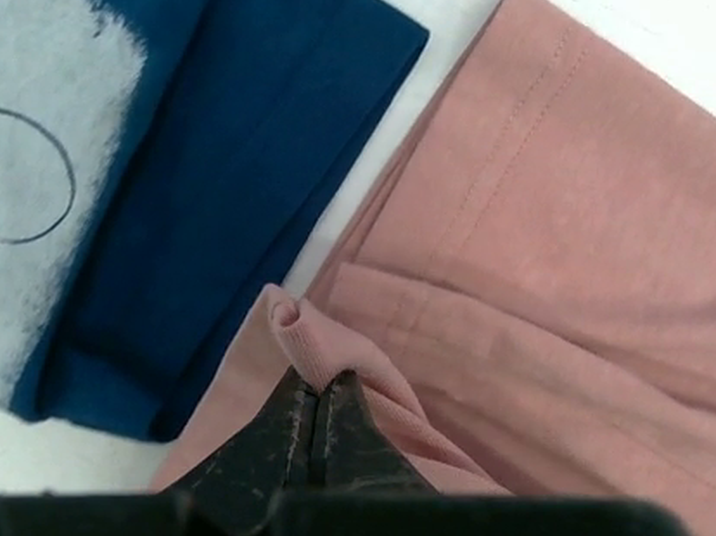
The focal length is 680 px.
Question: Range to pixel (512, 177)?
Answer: About 19.8 cm.

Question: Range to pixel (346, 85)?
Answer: About 19.7 cm.

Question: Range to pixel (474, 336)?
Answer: About 19.7 cm.

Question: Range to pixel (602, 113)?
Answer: About 19.5 cm.

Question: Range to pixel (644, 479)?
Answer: About 19.7 cm.

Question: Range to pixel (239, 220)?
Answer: About 20.0 cm.

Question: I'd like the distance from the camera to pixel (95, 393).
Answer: 18.8 cm.

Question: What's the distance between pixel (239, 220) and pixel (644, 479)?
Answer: Estimated: 14.1 cm.

